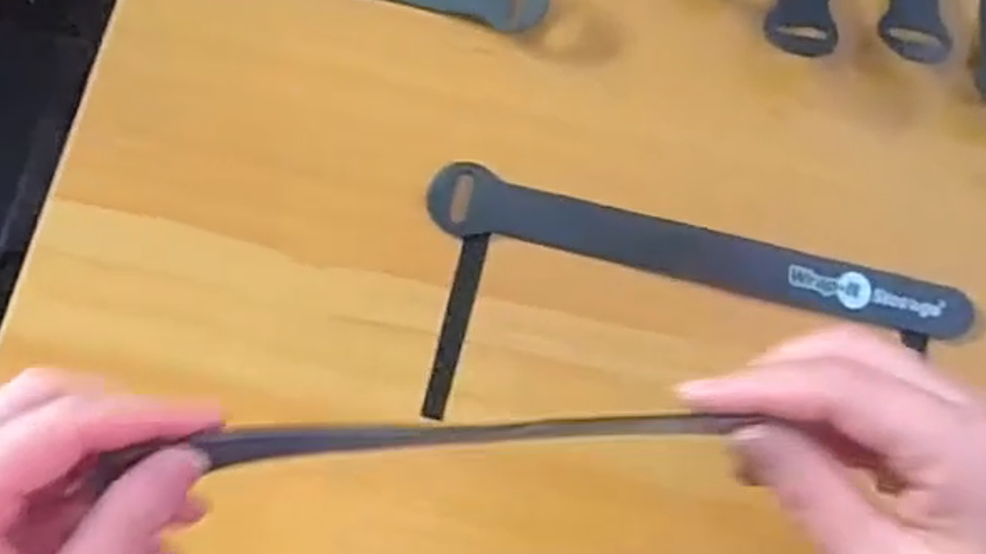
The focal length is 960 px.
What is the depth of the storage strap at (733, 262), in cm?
35.0
